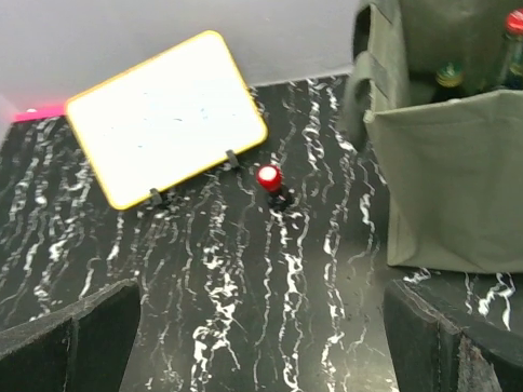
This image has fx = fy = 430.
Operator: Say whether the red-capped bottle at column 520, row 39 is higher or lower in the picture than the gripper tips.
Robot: higher
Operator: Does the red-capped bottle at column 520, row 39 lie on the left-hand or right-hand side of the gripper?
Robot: right
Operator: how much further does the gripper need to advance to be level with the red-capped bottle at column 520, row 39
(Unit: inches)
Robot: approx. 11.6 in
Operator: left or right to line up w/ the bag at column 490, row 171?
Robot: right
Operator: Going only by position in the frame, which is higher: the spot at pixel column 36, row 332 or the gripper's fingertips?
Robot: the gripper's fingertips
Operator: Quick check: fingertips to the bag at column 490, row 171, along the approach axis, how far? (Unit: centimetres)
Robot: approx. 21.6 cm
